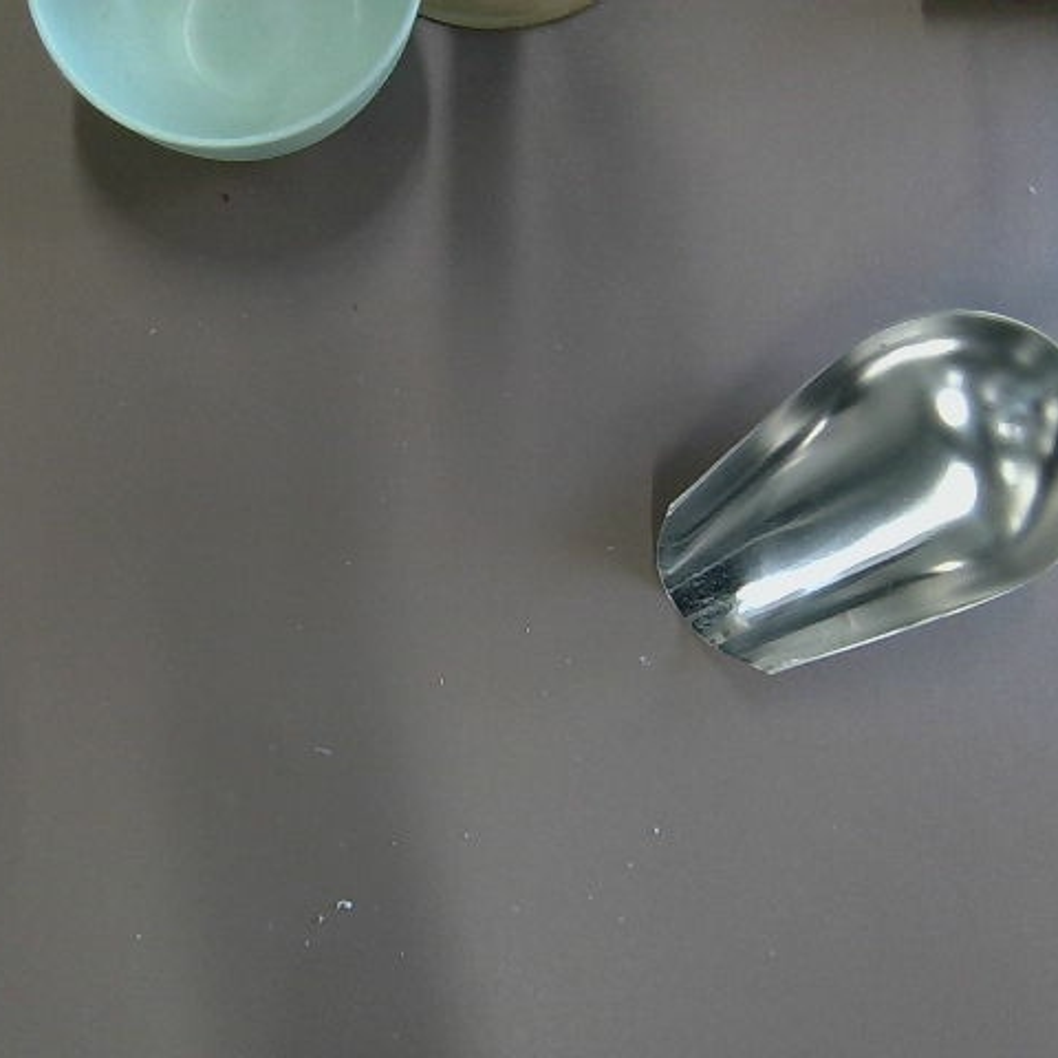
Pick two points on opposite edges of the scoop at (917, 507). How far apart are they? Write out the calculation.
True size ≈ 9.8 cm
Edge pixels: (861, 345), (954, 611)
Size in pixels = √((954 - 861)² + (611 - 345)²) = 282 px
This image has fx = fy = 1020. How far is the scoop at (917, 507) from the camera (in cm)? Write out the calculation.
Distance = focal length · true size / size in pixels = 1020 · 9.8 / 282 = 35.4 cm
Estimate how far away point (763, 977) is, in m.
0.372
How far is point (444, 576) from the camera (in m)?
0.381
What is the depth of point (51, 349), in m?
0.389
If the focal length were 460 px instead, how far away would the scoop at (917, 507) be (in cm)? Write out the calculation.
Distance = focal length · true size / size in pixels = 460 · 9.8 / 282 = 16.0 cm
